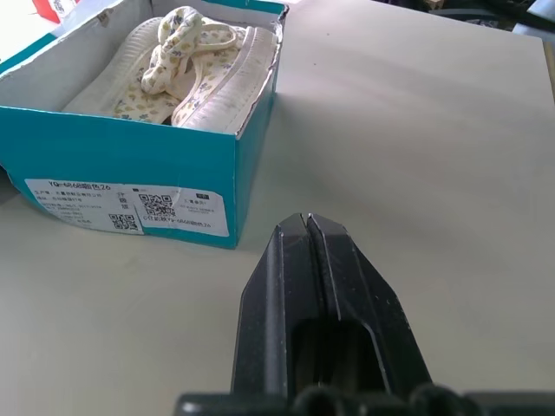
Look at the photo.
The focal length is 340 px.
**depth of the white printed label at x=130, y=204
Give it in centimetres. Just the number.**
18.0

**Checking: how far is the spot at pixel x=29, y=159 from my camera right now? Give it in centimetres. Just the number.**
16.2

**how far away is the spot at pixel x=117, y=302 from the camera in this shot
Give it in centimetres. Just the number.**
17.6

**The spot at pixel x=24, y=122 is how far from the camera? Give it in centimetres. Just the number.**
14.7

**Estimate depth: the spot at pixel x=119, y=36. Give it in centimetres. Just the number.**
24.4

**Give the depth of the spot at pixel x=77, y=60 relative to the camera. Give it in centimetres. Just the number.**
20.8

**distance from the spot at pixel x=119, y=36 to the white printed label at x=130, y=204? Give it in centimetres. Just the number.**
14.3

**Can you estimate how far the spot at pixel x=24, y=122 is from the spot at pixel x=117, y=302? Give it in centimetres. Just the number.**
9.6

